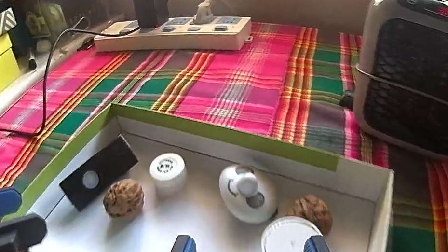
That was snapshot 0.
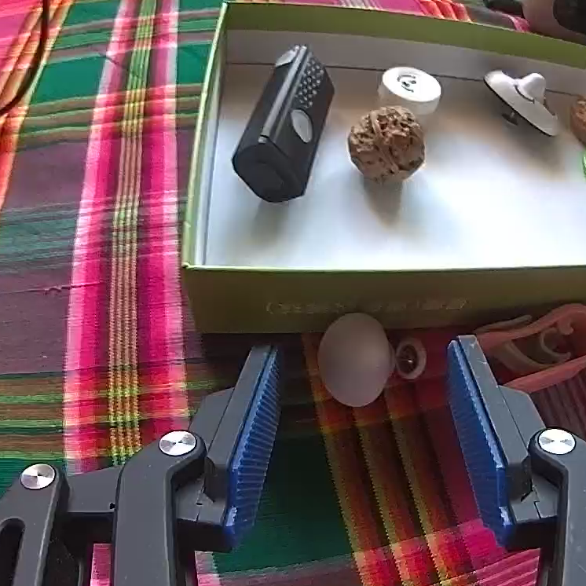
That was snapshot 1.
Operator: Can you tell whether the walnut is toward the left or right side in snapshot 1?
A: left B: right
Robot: B
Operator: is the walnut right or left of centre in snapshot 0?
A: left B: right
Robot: A
